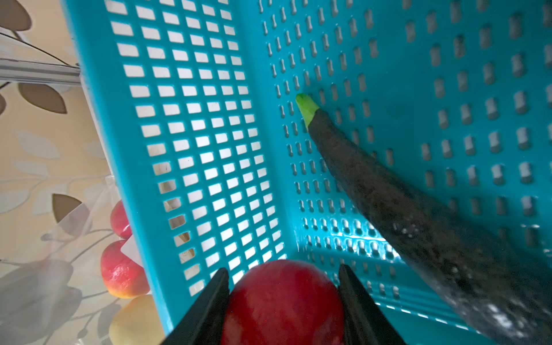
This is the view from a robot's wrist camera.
Tell me how far into the scene pixel (502, 143) sits, measured from the camera. Report lengths in mm. Just the number.
=> 92
Pixel (87, 168) and pixel (470, 59): which is further from the camera?
=> pixel (87, 168)
What distance is pixel (492, 202) from the camera at (mm)? Just the number.
=> 99
From the camera's point of view, is pixel (246, 190) or pixel (421, 196) farther away?
=> pixel (246, 190)
Could you work out the distance between pixel (421, 196) and pixel (470, 59) (mm)? Just the number.
=> 65
Distance of pixel (240, 54) from the lens (mm)? Just the number.
=> 154
How far apart are pixel (502, 143) and pixel (240, 54) in real space, point to point (mm)? Just the number.
=> 169
